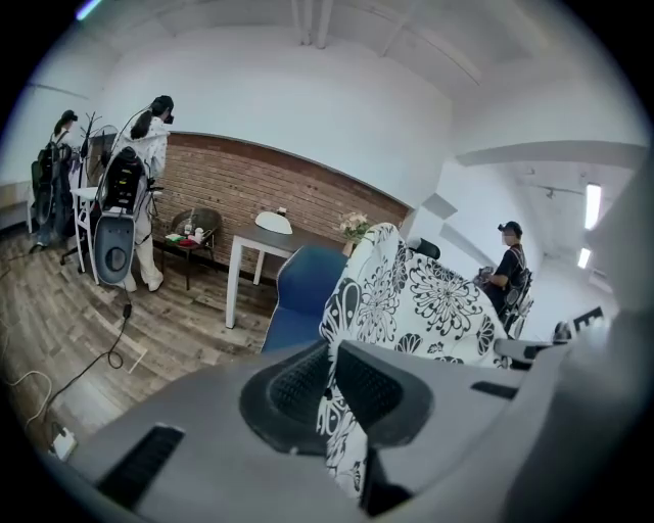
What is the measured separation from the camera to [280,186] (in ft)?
4.687

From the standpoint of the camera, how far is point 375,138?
1.241 meters

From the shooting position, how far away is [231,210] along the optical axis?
145.5 centimetres

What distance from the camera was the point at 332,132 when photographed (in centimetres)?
118.7

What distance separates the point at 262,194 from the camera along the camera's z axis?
1.435 metres

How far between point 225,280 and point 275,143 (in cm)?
153.9

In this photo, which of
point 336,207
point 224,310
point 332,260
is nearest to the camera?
point 332,260

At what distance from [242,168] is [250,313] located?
145.6 centimetres

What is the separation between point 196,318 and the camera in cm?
101.4

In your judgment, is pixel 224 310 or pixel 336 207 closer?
pixel 224 310

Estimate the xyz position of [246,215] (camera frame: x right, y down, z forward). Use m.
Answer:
(-0.896, -0.507, 1.495)

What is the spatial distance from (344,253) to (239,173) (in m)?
1.361

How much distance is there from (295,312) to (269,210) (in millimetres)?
1118

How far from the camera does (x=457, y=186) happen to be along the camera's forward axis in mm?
1321

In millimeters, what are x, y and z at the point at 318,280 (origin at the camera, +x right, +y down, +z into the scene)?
(-71, 105, 885)

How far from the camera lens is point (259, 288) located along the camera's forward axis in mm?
1707

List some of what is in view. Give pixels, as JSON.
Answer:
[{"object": "flowered fabric", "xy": [419, 301]}]
